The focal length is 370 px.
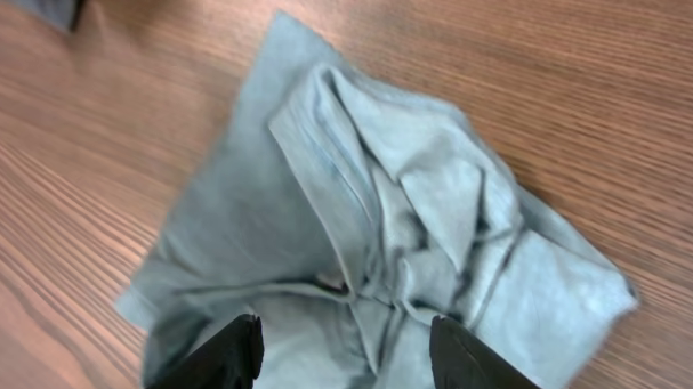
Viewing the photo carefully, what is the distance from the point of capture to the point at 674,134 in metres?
0.16

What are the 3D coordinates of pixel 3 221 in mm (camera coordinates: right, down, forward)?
(-284, 23, 303)

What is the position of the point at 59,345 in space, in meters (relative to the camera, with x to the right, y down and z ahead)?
(-0.224, 0.118, 0.286)

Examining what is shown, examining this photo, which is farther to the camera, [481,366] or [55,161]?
[55,161]

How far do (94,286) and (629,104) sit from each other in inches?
13.67

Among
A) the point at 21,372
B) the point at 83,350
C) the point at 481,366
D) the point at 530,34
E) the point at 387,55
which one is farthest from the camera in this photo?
the point at 21,372

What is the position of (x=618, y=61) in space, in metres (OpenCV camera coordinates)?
(0.120, -0.059, 0.162)

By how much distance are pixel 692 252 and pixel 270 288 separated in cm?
18.2

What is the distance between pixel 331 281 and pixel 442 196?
6.2cm

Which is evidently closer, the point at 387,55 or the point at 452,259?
the point at 452,259

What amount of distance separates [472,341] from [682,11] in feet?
0.58

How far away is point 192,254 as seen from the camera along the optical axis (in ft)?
0.58

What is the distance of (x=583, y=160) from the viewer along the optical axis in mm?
167

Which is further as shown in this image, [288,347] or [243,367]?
[288,347]

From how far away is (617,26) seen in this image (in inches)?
6.39

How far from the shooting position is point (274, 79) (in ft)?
0.55

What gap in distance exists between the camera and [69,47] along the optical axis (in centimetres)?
27.4

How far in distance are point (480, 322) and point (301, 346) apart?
3.09 inches

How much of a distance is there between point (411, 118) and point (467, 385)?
0.10 meters

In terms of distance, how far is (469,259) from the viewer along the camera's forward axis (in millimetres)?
155

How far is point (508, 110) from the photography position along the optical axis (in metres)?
0.18

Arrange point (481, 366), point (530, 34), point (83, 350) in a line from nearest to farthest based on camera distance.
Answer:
point (481, 366), point (530, 34), point (83, 350)

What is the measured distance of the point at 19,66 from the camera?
0.29 metres
